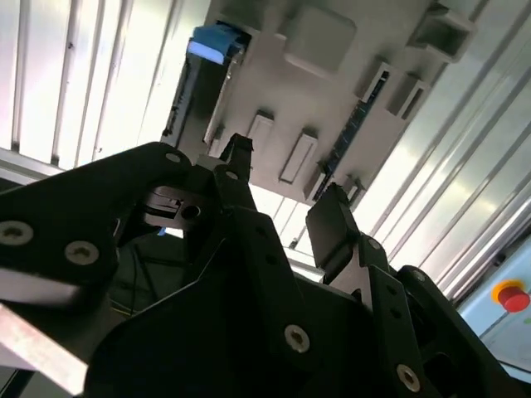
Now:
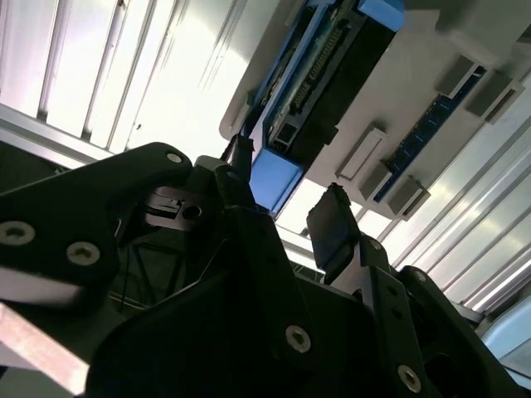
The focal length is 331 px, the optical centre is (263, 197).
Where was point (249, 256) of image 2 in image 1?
on the gripper
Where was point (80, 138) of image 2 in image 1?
[49, 164]
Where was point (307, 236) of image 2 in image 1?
hidden
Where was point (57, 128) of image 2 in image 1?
[29, 157]
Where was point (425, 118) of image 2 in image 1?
[350, 122]
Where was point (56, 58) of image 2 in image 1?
[21, 97]
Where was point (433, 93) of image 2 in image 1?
[354, 98]
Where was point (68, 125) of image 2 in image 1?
[38, 154]
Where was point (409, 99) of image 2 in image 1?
[333, 105]
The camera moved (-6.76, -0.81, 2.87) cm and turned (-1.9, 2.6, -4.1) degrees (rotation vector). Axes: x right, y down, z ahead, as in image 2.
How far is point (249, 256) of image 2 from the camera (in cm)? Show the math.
Match in image 1: it moves with the camera, so can't triangulate
Depth ≈ 7.7 cm
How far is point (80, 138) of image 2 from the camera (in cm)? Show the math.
Match in image 1: (49, 164)
Lens distortion: small
Corrected for the turn = (49, 164) rotated by (1.9, -2.6, 4.1) degrees = (29, 135)
Disparity in x = 29 − 80 = -51 px
Pixels from centre = 29 − 263 = -234 px
Depth = (focal length × move right − pixels from centre × move ahead) ÷ disparity = (331 × (-6.76) − (-234) × 2.87) ÷ (-51) = (-2237.56 − (-671.58)) ÷ (-51) = -1565.98 ÷ (-51) = 30.7 cm
